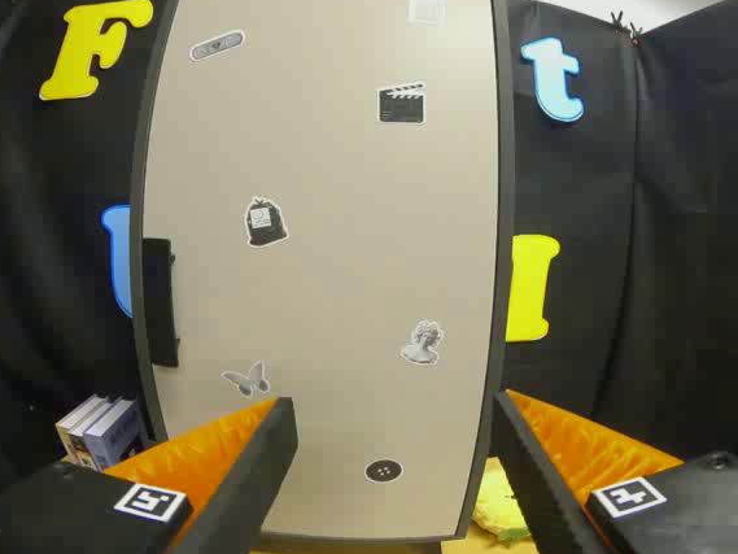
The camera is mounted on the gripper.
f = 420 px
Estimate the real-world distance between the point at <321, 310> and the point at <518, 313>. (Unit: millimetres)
About 775 mm, straight-line.
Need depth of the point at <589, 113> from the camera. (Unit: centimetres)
The depth is 99.1 cm.
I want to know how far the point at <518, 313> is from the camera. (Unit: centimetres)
Approximately 104.2 cm.
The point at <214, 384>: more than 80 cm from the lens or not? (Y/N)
N
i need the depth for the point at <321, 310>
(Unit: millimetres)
The depth is 397 mm.
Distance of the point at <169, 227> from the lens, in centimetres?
Estimated at 38.0 cm.
